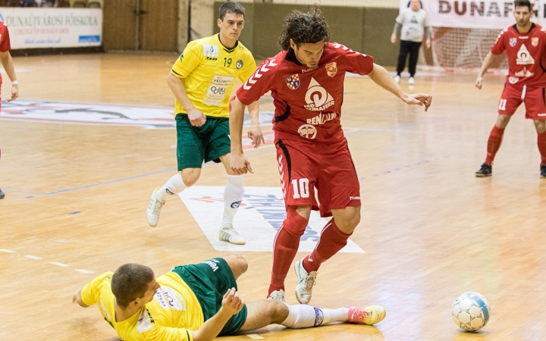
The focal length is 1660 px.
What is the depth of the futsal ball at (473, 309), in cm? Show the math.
Opposite edges: (470, 291), (470, 331)
True size ~ 23.5 cm
Apparent size = 331 - 291 = 40 px
Distance = focal length * true size / apparent size = 1660 * 23.5 / 40 = 975.2 cm
